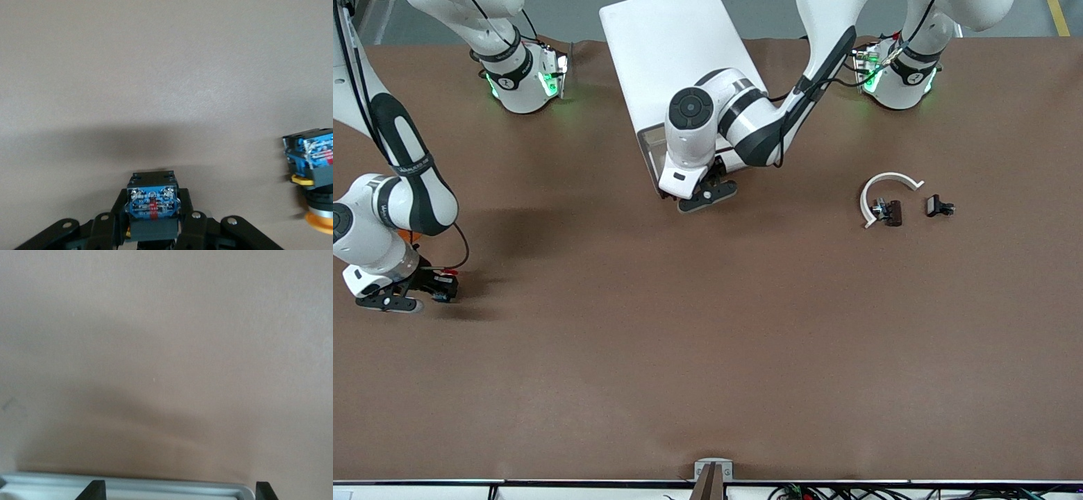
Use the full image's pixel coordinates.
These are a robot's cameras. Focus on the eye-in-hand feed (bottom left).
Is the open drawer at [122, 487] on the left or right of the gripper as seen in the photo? left
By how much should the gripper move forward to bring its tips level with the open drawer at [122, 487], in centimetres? 10.5
